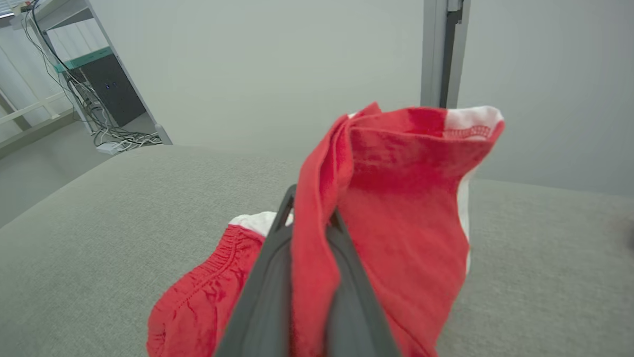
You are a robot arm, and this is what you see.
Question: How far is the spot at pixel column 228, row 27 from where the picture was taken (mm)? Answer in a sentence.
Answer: The estimated depth of the spot at pixel column 228, row 27 from the camera is 612 mm.

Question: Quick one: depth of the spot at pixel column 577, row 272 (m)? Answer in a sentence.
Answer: The spot at pixel column 577, row 272 lies at roughly 0.181 m from the camera.

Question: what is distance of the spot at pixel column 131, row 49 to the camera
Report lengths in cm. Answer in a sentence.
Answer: The spot at pixel column 131, row 49 has a depth from the camera of 82.9 cm.

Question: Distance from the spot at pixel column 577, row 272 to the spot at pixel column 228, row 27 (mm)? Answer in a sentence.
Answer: The vector from the spot at pixel column 228, row 27 to the spot at pixel column 577, row 272 has a length of 729 mm.

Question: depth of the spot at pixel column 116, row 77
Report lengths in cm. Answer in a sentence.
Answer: From the lens, the spot at pixel column 116, row 77 is about 179.2 cm away.

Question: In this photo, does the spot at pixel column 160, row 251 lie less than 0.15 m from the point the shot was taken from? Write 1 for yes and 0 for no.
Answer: 0

